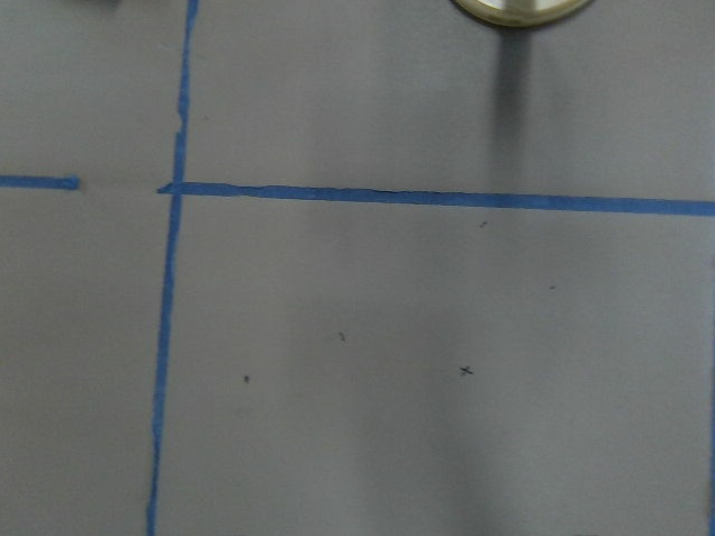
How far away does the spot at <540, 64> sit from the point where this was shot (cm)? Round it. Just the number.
37
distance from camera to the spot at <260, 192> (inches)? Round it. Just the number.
16
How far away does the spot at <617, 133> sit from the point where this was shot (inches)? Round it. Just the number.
14
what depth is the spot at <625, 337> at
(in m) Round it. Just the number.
0.36
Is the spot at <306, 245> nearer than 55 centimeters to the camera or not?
yes
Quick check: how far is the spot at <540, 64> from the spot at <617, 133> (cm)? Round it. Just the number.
7
